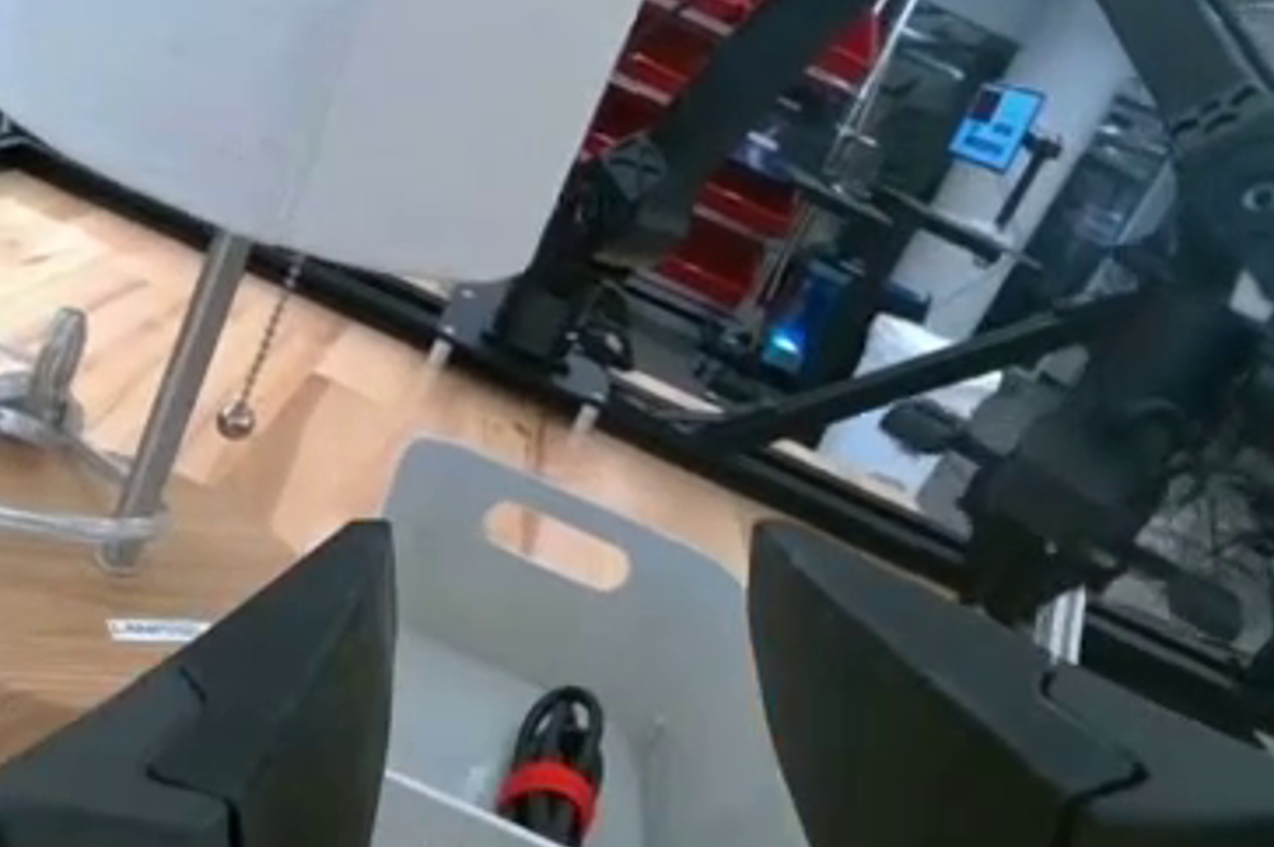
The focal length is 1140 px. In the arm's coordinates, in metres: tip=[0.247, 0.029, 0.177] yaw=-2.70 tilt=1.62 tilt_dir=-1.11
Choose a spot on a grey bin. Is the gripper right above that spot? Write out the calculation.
Grey bin: pixel (575, 761)
Where the gripper would land: below the picture
Offset right in the picture ≈ 0.094 m
Offset up in the picture ≈ 0.224 m
Picture right, in the arm's axes = (cos(yaw), sin(yaw)) = (cos(-2.70), sin(-2.70)) = (-0.904, -0.427)
Picture up, in the arm's axes = (-sin(yaw), cos(yaw)) = (0.427, -0.904)
Move = offset right * picture right + offset up * picture up = 0.094 * (-0.904, -0.427) + 0.224 * (0.427, -0.904) = (0.011, -0.243) m
New position = tip + move = (0.247, 0.029) + (0.011, -0.243) = (0.258, -0.214) m
Distance to move = sqrt(0.011^2 + (-0.243)^2) = 0.243 m
Lined up (within 0.02 m)? 0.243 >= 0.02, so no
